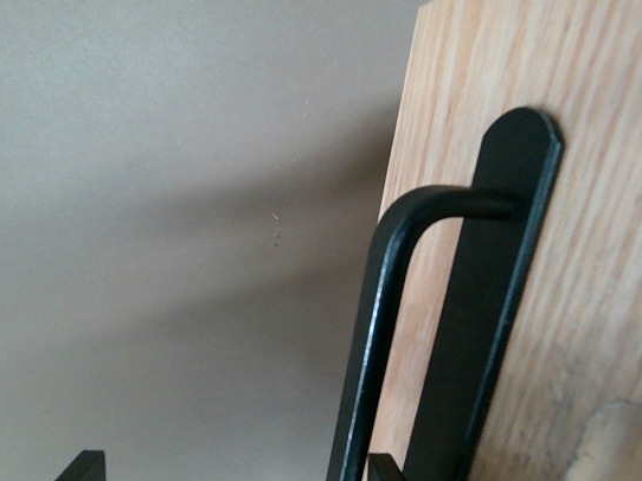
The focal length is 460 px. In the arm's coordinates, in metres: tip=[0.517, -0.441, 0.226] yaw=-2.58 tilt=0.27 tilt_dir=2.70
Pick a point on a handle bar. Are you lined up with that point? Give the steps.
Handle bar: pixel (364, 392)
Going straight down, the gripper lands at: (208, 250)
Gap right in the image ≈ 0.035 m
Gap up in the image ≈ 0.036 m, after correcting for the viewing angle (in raw pixels, the point is below the landing spot)
Image right, in the arm's axes = (cos(yaw), sin(yaw)) = (cos(-2.58), sin(-2.58)) = (-0.846, -0.533)
Image up, in the arm's axes = (-sin(yaw), cos(yaw)) = (0.533, -0.846)
Move = gap right × image right + gap up × image up = 0.035 × (-0.846, -0.533) + 0.036 × (0.533, -0.846) = (-0.010, -0.049) m
New position = tip + move = (0.517, -0.441) + (-0.010, -0.049) = (0.507, -0.490) m
Length of the move = √((-0.010)² + (-0.049)²) = 0.050 m
Lined up (within 0.02 m)? 0.050 ≥ 0.02, so no
